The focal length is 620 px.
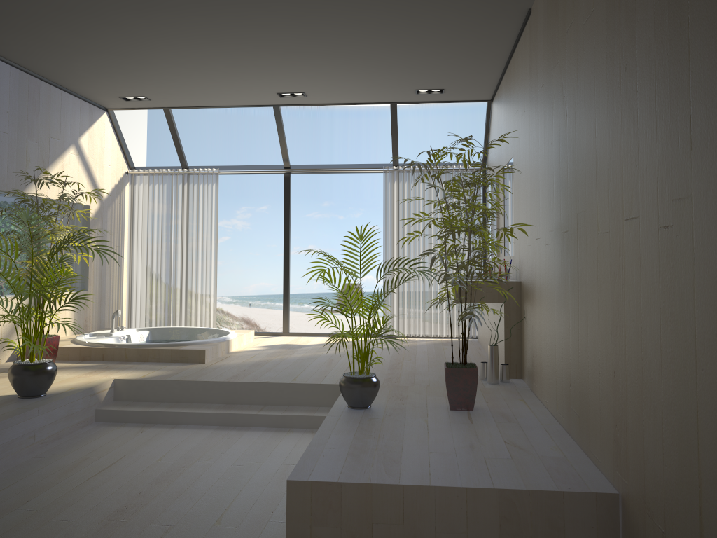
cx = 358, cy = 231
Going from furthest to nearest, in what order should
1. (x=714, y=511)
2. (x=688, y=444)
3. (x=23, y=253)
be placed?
(x=23, y=253)
(x=688, y=444)
(x=714, y=511)

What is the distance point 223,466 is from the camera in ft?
11.7

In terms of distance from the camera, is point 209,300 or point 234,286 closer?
point 209,300

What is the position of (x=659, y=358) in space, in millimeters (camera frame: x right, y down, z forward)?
(1002, 421, 2061)

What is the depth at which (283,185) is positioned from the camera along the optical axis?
18022 millimetres

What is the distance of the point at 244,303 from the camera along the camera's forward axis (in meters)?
17.6

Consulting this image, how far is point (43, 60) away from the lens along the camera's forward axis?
5.68m

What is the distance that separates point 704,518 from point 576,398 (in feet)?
4.74

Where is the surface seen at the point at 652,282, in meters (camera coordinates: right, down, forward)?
(1.01, 0.17, 2.12)

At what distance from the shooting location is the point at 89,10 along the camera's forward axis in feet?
14.9

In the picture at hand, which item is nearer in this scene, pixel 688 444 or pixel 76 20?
pixel 688 444

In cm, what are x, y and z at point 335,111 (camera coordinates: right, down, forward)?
(-67, -353, 1826)

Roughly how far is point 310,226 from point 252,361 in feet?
40.6

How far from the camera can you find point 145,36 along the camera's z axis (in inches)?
199

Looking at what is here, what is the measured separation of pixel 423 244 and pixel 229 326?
1110 cm

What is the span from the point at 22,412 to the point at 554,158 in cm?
355

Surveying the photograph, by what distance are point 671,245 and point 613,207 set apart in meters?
0.62

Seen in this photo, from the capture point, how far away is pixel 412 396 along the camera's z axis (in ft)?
14.0

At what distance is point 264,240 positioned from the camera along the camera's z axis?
1784 cm

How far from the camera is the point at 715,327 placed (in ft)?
5.48

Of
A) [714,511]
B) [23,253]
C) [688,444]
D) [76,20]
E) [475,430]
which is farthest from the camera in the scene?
[23,253]

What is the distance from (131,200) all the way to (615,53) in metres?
6.72
